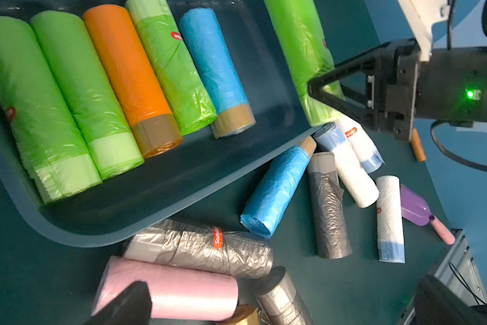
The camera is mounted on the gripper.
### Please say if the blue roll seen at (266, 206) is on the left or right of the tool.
left

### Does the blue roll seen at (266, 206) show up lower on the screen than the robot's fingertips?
no

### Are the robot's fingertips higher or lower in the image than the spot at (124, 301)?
higher

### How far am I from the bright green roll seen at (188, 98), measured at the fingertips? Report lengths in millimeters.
223 millimeters

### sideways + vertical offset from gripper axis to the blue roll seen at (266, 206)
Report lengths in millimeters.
left: 18 millimeters; down: 132 millimeters

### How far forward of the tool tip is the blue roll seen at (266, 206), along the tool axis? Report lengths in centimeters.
18.6 centimeters

